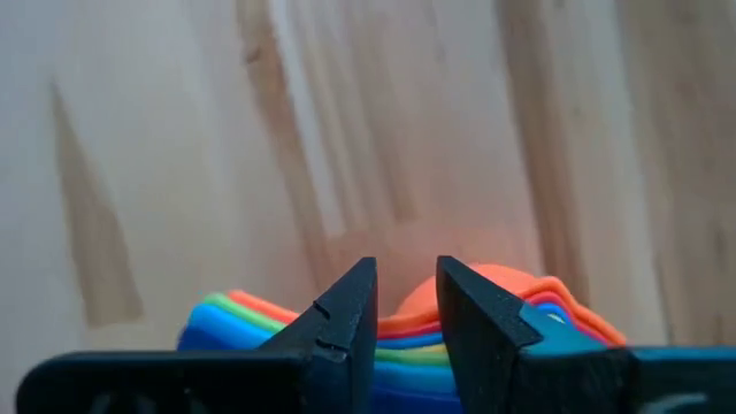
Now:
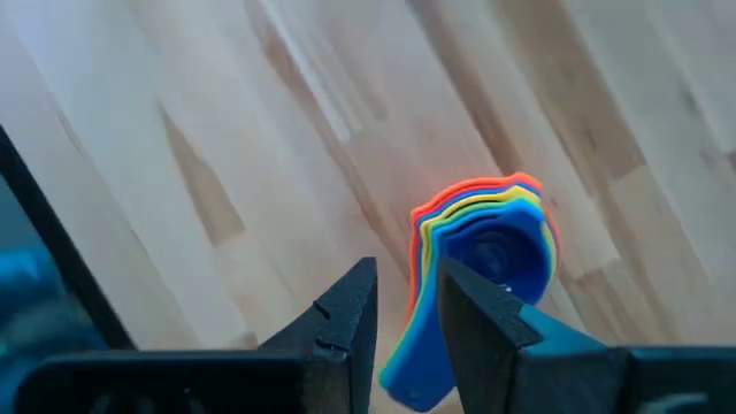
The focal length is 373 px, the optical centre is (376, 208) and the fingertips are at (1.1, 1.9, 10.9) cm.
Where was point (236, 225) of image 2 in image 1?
[130, 309]
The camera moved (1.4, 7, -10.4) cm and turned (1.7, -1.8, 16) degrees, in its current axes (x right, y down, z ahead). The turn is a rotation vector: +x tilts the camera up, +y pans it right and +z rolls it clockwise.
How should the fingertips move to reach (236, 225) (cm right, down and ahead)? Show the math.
Match in image 1: (130, 309)
Lens distortion: small
Without the rotation = (130, 309) rotated by (-1.7, 1.8, -16) degrees = (182, 381)
Shift in y = 381 - 225 = 156 px
Pixels from centre = 381 - 208 = 173 px
Depth = (focal length × move down - pixels from centre × move ahead) / shift = (373 × 7 - 173 × (-10.4)) / 156 = (2611 - (-1799.2)) / 156 = 4410.2 / 156 = 28.3 cm
Right of the camera = (x - centre x) × depth / focal length = (236 - 376) × 28.3 / 373 = -10.6 cm
Down from the camera = (y - centre y) × depth / focal length = (225 - 208) × 28.3 / 373 = 1.3 cm
From the fingertips = (right, down, depth) - fingertips = (-10.6, 1.3, 28.3) - (1.1, 1.9, 10.9) = (-11.7, -0.6, 17.4) cm
Would closing now pinch that exact spot? no
